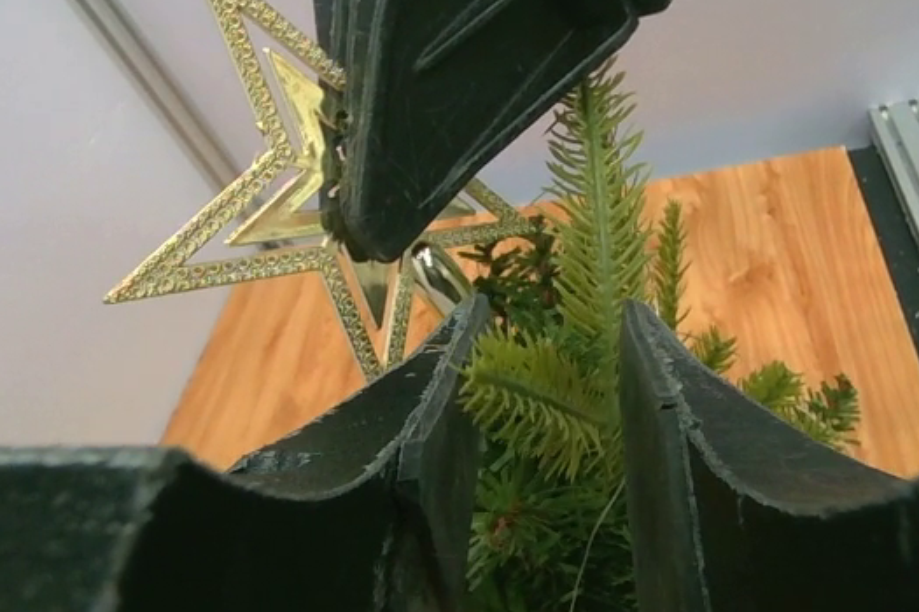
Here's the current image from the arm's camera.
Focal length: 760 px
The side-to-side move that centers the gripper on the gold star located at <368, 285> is 0.04 m to the left.
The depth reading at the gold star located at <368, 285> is 0.15 m.
